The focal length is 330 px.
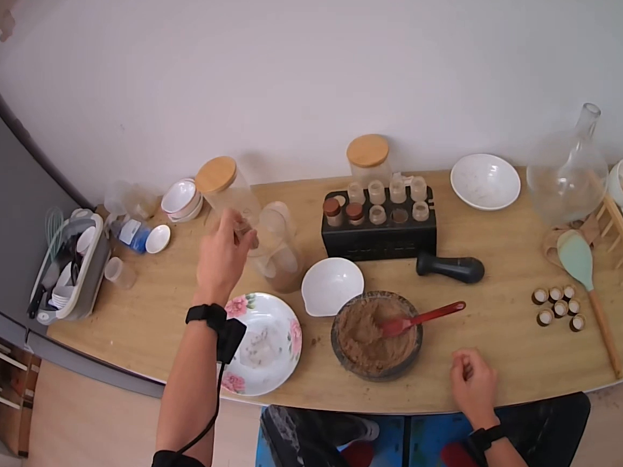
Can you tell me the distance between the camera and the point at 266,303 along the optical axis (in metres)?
0.624

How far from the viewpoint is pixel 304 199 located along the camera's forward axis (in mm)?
768

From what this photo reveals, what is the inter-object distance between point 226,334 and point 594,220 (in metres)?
0.731

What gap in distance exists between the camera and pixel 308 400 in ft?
1.724

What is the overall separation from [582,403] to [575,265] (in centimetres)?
29.1

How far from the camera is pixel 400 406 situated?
1.572 feet

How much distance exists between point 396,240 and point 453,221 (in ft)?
0.524

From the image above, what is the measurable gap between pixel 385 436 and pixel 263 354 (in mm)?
622

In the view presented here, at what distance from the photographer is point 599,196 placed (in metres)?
0.513

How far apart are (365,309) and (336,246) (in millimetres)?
161

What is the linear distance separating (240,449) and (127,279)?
0.792 m

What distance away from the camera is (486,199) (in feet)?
2.011

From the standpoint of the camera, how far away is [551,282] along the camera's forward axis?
1.625 feet

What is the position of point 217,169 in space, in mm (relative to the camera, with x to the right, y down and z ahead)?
(-205, -135, 686)

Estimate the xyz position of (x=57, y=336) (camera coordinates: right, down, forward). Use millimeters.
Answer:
(-790, 322, 764)

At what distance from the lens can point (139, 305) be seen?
76.1 centimetres

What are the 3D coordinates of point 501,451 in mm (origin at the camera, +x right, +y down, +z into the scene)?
(251, 311, 329)

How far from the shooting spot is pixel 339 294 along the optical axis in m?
0.569
